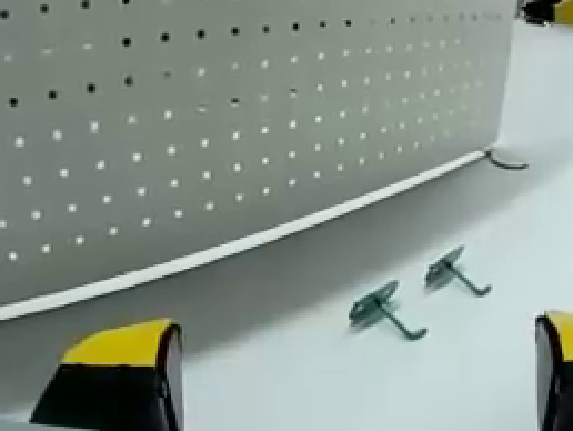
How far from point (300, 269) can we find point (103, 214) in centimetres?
15.8

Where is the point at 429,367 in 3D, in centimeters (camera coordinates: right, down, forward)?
(8.7, 10.1, 28.2)

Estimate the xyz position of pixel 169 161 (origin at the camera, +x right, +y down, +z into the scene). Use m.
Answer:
(-0.082, -0.036, 0.324)

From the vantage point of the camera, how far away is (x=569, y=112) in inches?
27.89

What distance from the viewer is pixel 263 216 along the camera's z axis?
39.4 cm

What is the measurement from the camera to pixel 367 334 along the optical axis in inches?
12.27

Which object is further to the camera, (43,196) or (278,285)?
(278,285)

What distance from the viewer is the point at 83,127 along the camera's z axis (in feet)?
0.911

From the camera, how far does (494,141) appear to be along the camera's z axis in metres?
0.563

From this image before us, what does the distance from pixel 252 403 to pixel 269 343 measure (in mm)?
51

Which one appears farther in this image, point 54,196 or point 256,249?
point 256,249

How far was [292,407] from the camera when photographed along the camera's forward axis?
0.856ft

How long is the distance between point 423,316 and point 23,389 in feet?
0.905

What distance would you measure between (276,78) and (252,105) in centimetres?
2.7

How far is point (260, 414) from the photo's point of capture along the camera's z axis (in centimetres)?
25.7

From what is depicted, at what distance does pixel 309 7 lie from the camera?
326mm

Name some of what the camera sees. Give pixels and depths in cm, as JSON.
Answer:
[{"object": "upright white perforated pegboard", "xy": [83, 29], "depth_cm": 24.8}]

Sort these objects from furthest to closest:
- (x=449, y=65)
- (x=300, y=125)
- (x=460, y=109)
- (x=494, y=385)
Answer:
1. (x=460, y=109)
2. (x=449, y=65)
3. (x=300, y=125)
4. (x=494, y=385)
